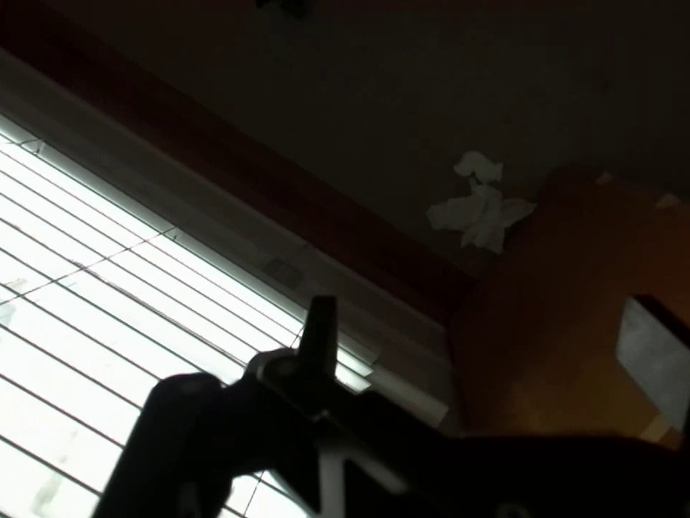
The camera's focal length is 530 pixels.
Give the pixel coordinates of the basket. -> I can't tell, because I don't see any basket.
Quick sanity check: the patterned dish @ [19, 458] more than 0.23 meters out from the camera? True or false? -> I can't see the patterned dish here.
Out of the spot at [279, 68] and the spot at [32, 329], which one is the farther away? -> The spot at [279, 68] is further.
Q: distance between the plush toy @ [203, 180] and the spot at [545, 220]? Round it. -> The camera can't see the plush toy from here.
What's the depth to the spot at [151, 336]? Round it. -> About 0.56 meters from the camera.
